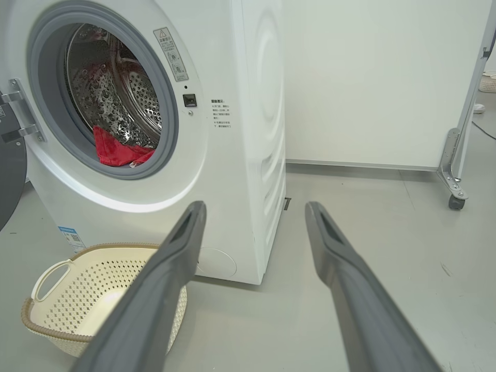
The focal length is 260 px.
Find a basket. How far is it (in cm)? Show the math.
Position in the image: (65, 315)
Opposite edges: (45, 336), (112, 244)
Apparent size = √((112 - 45)² + (336 - 244)²) = 114 px
Real size ≈ 23.1 cm
Distance from the camera = focal length × real size / apparent size = 260 × 23.1 / 114 = 52.7 cm
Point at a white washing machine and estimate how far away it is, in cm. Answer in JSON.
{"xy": [173, 61], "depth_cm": 40.2}
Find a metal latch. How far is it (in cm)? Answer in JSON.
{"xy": [16, 97], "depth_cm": 51.2}
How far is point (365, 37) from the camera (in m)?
0.771
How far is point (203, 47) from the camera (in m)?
0.365
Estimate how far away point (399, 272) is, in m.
0.661
